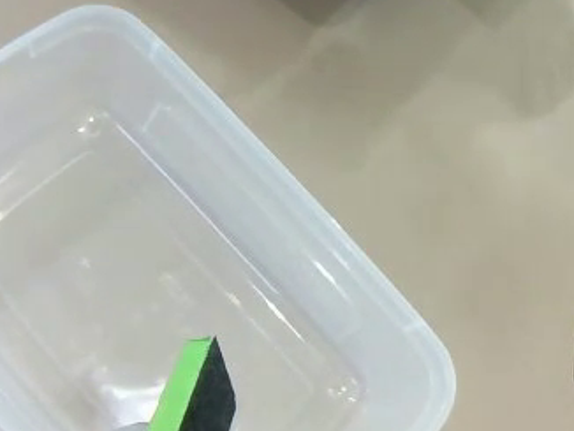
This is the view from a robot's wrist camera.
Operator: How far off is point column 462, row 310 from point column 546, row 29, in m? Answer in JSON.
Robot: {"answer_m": 0.329}
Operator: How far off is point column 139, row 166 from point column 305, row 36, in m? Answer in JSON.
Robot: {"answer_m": 0.183}
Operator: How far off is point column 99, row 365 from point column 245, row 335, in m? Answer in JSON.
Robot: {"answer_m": 0.102}
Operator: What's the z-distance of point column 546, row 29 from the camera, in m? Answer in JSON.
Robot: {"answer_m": 0.616}
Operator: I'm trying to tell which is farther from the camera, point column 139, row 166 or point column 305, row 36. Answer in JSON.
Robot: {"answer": "point column 305, row 36"}
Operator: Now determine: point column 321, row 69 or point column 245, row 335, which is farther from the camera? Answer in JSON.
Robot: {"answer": "point column 321, row 69"}
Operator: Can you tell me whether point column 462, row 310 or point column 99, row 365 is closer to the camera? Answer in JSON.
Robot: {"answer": "point column 99, row 365"}
